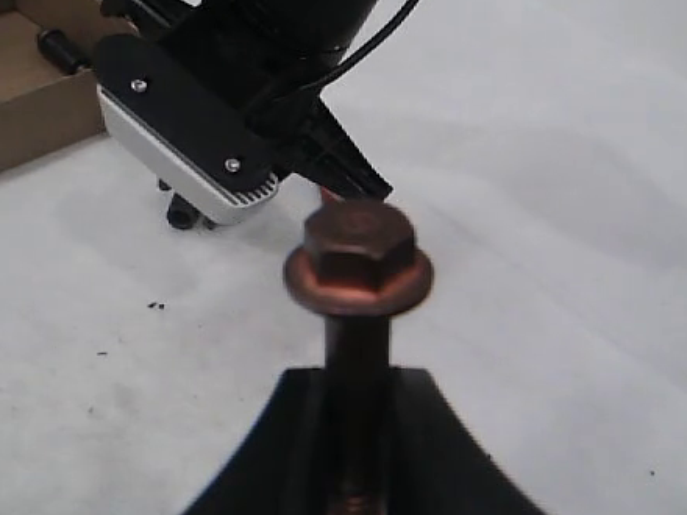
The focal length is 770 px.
Of pixel (220, 415) and pixel (94, 31), the lower depth value goes to pixel (220, 415).
Straight-line distance, pixel (350, 17) to pixel (117, 283): 0.191 m.
Ranking pixel (350, 17) and pixel (411, 426) by depth, the farther comes out as pixel (350, 17).
The depth of pixel (128, 169) is 0.462 m.
